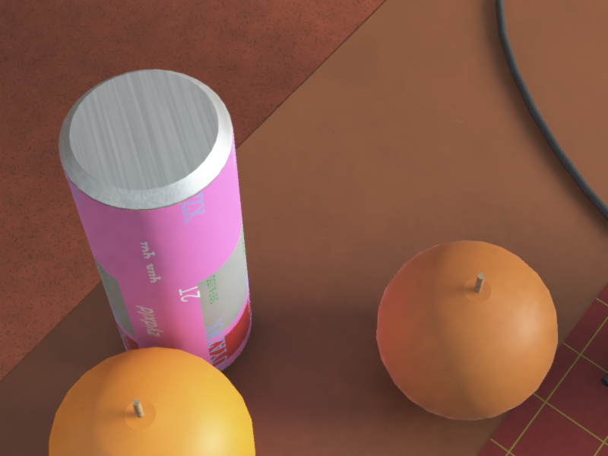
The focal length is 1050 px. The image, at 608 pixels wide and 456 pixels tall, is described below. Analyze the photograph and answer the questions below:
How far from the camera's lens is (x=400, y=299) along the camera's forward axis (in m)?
0.379

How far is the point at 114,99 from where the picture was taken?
1.060 ft

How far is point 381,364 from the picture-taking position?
422mm

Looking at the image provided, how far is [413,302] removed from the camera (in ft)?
1.226

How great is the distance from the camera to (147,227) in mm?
315

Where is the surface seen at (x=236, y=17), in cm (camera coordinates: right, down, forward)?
(-11.3, -35.4, 176.8)

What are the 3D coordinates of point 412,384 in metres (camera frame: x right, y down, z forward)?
(0.039, 0.056, 0.378)

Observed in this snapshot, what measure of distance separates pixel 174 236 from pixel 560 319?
18.6cm

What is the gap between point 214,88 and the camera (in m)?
1.688

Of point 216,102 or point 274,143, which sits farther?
point 274,143

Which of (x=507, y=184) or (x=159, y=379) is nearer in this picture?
(x=159, y=379)

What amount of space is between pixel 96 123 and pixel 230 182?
45mm

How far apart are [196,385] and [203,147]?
0.283 ft

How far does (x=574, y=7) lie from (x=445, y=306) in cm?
22.4

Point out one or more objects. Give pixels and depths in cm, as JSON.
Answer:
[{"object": "can", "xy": [162, 210], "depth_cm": 30.9}]

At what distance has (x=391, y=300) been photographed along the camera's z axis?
1.259ft

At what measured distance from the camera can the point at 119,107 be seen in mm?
321

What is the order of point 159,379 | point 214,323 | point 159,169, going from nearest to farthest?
point 159,169 → point 159,379 → point 214,323
